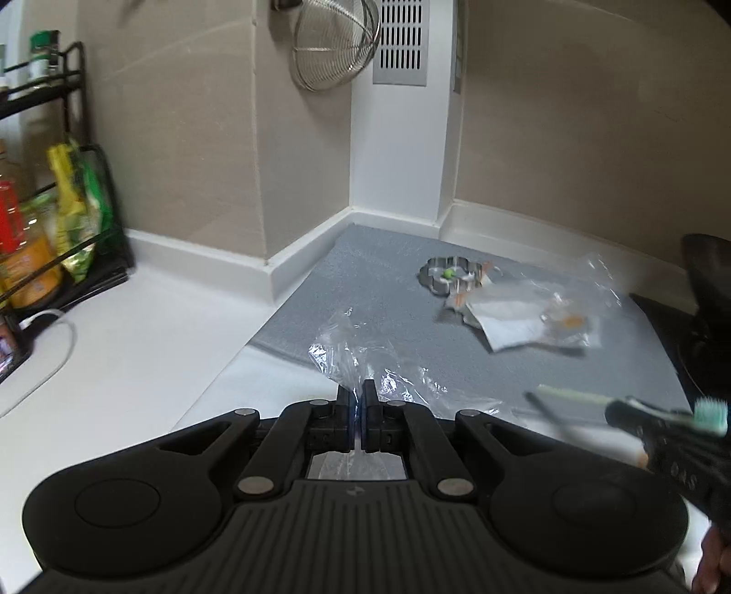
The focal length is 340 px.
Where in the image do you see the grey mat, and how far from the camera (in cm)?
(379, 283), 43.3 cm

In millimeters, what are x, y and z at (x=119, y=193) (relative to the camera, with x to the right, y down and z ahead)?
(-393, -181, 435)

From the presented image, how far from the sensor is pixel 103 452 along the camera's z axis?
0.221 metres

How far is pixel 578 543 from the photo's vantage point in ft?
0.120

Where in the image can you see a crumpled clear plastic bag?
[361,357]

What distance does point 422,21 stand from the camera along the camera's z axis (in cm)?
35.3

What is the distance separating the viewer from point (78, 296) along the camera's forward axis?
39.7 centimetres

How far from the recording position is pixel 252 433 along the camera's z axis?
0.086 metres

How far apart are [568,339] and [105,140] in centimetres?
71.5

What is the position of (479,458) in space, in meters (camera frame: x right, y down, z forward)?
(0.029, 0.037, 0.073)

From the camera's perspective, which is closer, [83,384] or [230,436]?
[230,436]

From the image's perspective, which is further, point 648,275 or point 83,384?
point 648,275

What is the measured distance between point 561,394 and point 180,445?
336 millimetres

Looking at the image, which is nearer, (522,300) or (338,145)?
(522,300)

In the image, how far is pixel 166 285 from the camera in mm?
447

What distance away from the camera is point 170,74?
295 millimetres

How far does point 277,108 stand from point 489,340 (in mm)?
339

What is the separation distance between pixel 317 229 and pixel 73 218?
0.384 meters

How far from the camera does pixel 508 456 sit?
66mm
